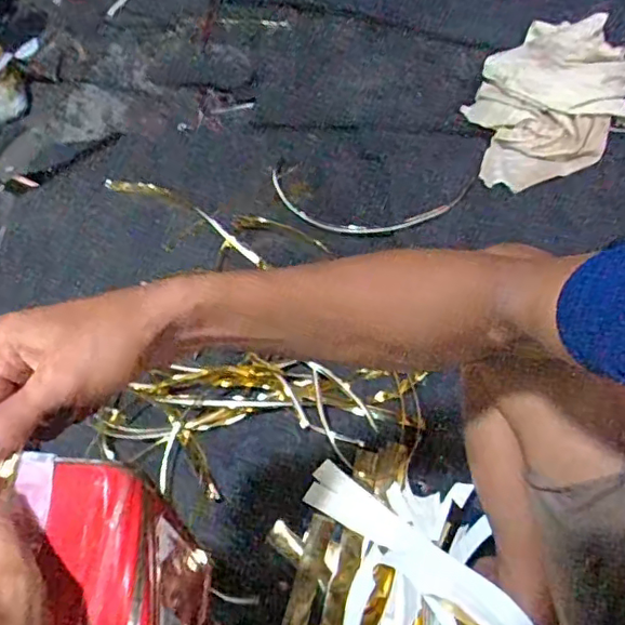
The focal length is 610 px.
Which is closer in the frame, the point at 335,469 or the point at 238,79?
the point at 335,469

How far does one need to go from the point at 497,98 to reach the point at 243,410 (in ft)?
2.138

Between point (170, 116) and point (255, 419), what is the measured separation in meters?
0.696

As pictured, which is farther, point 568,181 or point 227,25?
point 227,25

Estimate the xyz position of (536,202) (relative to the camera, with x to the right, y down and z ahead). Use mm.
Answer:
(365, -178, 992)

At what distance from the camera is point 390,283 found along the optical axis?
1.242 ft

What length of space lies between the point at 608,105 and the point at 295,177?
52.5 cm

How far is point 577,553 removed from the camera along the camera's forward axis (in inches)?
19.34

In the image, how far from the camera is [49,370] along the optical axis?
12.13 inches

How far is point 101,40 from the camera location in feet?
4.556

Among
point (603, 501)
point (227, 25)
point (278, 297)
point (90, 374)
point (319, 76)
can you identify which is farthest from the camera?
point (227, 25)

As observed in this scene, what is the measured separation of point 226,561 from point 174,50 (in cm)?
103.9

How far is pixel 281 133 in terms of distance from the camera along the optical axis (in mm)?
1142

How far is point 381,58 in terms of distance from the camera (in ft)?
3.472

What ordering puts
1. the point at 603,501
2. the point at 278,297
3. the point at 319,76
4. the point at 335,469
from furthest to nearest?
1. the point at 319,76
2. the point at 335,469
3. the point at 603,501
4. the point at 278,297

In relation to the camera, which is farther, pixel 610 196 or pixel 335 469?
pixel 610 196

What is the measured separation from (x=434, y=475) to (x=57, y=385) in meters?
0.566

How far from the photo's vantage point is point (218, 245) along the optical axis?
99.4 cm

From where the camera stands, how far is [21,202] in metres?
1.107

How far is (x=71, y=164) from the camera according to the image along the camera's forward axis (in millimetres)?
1150

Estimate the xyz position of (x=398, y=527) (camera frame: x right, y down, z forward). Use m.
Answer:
(0.103, 0.257, 0.729)

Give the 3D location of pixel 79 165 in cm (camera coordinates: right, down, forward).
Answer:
(-43.1, -27.1, 114.6)

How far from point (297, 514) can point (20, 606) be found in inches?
21.21
